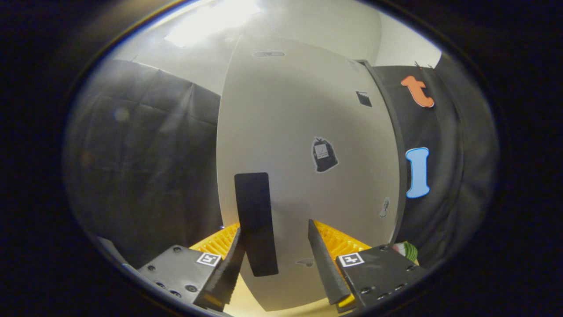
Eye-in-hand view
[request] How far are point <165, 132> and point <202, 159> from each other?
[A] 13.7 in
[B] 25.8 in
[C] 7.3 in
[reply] A
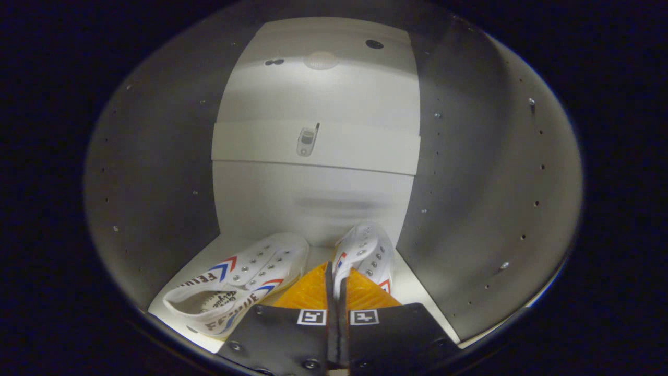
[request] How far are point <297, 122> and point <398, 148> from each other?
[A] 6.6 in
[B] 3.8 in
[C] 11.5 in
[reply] A
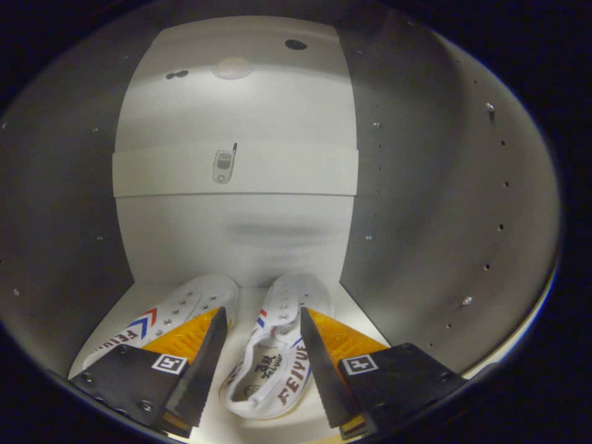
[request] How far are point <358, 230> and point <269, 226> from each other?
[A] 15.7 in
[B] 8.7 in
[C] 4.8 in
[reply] C
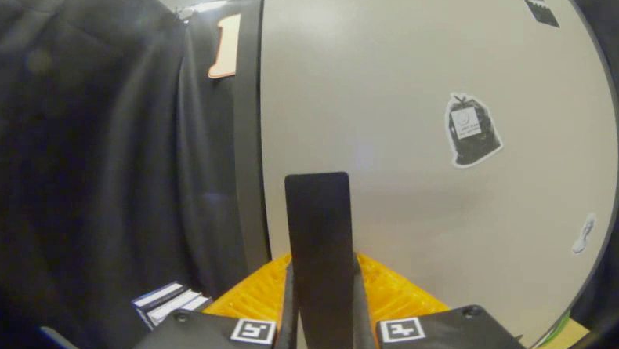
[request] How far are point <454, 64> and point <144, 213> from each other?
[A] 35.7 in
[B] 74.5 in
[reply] A
